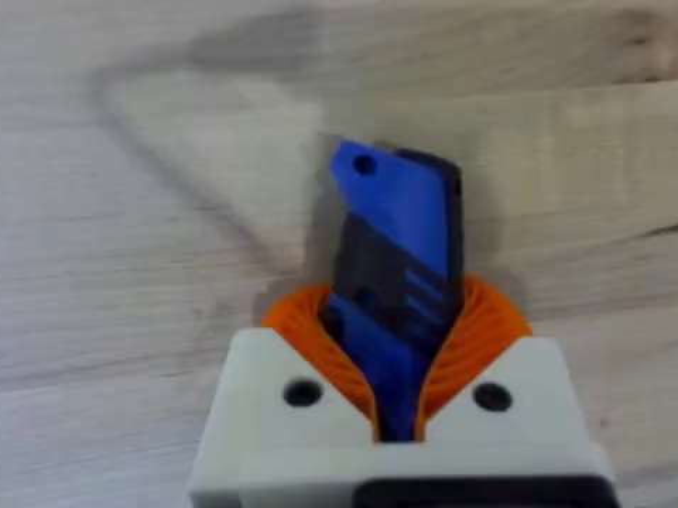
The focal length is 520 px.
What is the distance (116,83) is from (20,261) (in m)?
0.07

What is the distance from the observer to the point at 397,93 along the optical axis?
0.570 feet

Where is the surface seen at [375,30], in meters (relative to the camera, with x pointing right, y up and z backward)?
(0.012, 0.073, -0.168)

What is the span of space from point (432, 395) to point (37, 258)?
5.47 inches

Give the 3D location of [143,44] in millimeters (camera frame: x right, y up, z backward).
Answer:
(-60, 65, -165)

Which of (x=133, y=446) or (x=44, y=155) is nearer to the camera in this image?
(x=44, y=155)

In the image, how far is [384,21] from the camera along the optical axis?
0.17m

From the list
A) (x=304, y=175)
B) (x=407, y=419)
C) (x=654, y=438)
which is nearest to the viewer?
(x=407, y=419)

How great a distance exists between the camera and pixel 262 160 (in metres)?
0.18

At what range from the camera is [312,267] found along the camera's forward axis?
0.19m

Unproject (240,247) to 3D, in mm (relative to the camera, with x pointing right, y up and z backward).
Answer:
(-34, 2, -184)

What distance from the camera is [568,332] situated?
20.3 cm

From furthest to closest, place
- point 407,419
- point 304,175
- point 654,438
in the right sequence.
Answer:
1. point 654,438
2. point 304,175
3. point 407,419

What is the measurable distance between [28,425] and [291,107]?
0.487 ft

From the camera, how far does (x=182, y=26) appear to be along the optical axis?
0.16 m

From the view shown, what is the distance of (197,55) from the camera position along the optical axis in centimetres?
16.7

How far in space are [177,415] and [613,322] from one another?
0.577ft

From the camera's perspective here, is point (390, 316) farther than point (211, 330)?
No

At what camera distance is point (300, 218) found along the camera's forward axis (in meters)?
0.18

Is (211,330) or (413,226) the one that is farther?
(211,330)

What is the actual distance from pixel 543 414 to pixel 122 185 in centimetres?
14.5

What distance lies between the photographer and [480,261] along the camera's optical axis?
0.631ft
